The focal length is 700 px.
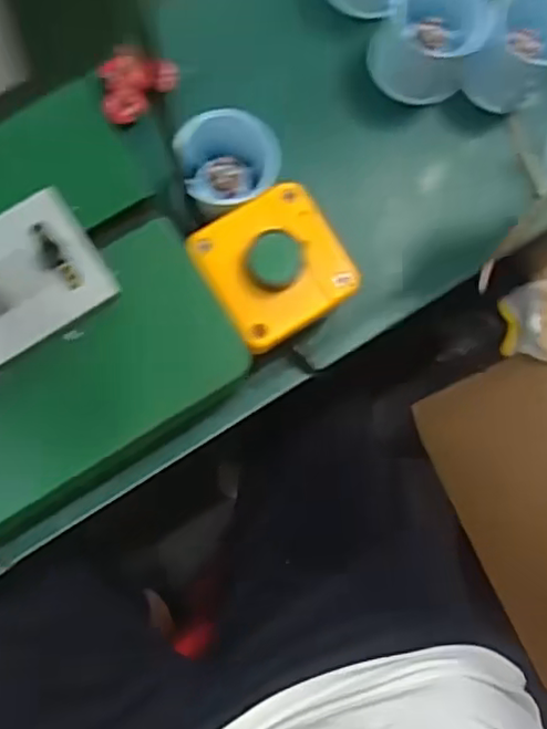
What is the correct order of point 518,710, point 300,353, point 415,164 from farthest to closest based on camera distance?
point 518,710 → point 415,164 → point 300,353

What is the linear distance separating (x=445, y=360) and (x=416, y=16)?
0.810 metres

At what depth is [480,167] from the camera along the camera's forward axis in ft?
1.476

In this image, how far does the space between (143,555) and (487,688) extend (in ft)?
1.609

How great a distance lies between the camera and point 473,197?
1.472 ft

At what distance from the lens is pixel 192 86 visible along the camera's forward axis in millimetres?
421

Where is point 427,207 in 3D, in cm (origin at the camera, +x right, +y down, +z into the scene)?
(9.7, -9.9, 44.6)

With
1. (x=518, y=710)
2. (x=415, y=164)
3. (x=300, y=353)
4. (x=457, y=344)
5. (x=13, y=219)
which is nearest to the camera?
(x=13, y=219)

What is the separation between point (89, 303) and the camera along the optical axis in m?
0.327

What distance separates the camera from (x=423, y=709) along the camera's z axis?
0.469 metres

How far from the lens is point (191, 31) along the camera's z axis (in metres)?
0.424

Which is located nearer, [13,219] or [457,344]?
[13,219]

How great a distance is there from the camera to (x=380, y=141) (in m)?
0.446

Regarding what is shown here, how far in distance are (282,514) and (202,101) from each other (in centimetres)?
36.3

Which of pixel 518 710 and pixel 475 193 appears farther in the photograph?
pixel 518 710

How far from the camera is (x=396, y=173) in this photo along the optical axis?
445mm

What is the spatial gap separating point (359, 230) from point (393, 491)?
37.5 centimetres

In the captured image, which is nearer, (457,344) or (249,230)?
(249,230)

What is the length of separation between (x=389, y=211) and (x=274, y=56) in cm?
11.6

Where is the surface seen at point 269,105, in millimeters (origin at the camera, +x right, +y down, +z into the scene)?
(-2, -156, 431)

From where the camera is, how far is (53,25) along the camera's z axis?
0.286 feet

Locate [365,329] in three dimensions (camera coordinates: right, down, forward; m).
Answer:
(0.055, -0.021, 0.416)

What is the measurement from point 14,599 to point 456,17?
501 mm
